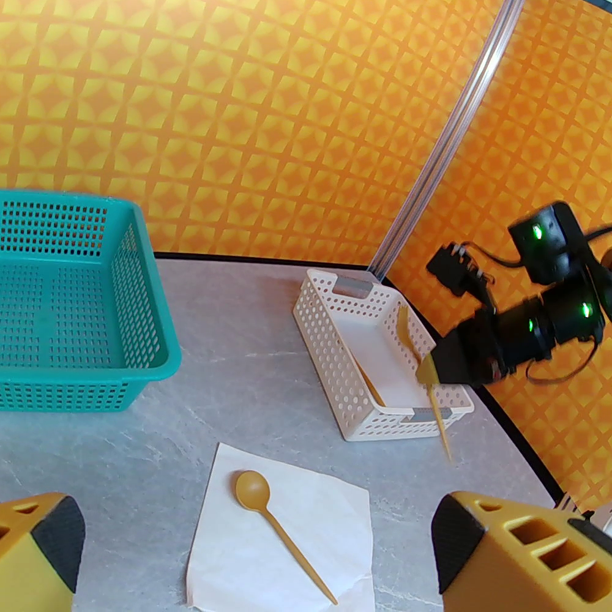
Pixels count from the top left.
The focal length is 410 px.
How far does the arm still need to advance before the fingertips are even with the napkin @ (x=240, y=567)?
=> Still 12.6 cm.
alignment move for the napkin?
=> That's 0.4 cm to the right and 28.6 cm down.
